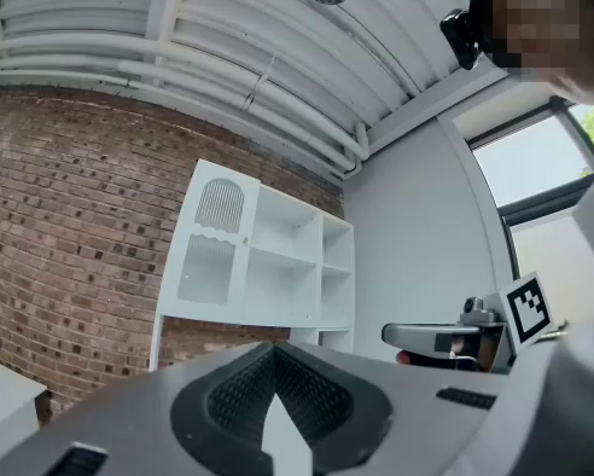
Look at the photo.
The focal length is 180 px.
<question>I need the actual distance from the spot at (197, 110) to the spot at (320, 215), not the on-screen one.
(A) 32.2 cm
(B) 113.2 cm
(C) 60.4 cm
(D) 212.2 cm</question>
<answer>(B)</answer>
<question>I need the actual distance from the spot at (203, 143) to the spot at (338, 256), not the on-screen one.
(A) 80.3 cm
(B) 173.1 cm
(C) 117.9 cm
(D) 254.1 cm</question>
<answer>(C)</answer>
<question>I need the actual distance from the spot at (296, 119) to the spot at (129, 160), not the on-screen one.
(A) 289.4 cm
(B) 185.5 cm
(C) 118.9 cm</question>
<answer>(C)</answer>
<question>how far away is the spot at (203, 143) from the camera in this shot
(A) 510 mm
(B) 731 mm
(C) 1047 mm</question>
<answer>(C)</answer>
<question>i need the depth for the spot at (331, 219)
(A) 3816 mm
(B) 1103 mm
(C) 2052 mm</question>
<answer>(B)</answer>
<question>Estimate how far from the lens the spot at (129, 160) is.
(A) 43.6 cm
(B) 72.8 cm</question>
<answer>(B)</answer>
